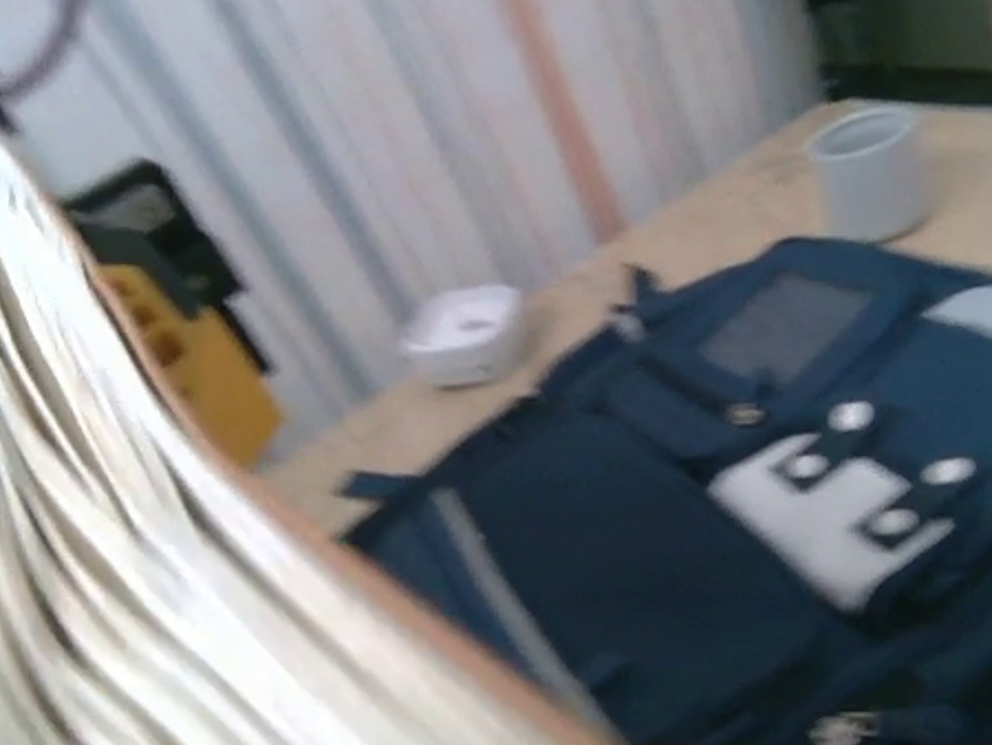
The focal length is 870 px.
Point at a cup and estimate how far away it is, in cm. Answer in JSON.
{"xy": [865, 155], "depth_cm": 58.8}
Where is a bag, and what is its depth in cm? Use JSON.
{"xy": [860, 519], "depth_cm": 37.4}
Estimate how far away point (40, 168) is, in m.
0.648
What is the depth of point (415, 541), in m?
0.488
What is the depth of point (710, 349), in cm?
51.7
